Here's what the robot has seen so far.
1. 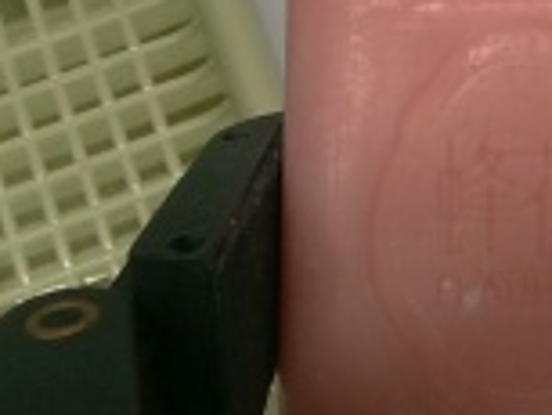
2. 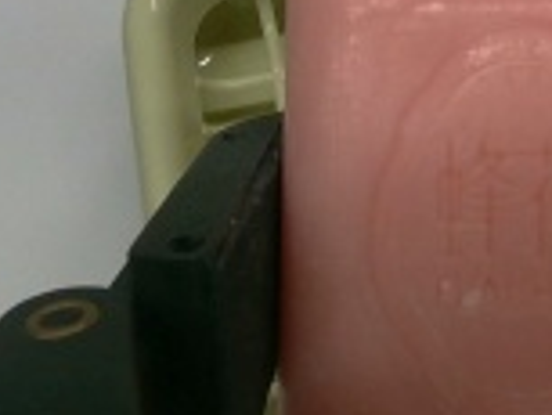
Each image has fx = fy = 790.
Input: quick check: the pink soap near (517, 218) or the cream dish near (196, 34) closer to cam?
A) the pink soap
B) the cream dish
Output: A)
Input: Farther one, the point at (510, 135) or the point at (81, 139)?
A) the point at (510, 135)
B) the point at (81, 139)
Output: B)
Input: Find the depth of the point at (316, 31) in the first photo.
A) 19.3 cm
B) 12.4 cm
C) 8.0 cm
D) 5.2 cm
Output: C)
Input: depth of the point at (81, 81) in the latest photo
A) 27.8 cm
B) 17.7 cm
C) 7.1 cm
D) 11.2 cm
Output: B)
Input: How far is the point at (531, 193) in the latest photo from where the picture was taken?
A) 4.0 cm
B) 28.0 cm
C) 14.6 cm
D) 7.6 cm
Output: D)
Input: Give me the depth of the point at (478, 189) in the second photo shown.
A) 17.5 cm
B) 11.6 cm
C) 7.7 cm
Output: C)
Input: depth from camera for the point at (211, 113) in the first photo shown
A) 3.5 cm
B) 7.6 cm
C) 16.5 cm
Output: C)
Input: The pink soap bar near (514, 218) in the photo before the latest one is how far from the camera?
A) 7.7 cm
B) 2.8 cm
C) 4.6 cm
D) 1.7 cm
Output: A)
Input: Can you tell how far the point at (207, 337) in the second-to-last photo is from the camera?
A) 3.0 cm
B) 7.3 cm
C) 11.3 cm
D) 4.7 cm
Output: B)
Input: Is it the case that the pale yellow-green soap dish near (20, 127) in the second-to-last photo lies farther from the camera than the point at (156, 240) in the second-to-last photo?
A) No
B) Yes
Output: B)
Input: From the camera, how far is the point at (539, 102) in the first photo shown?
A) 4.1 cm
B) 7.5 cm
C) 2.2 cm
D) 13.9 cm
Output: B)
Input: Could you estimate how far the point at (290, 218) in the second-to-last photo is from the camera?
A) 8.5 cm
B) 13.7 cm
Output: A)
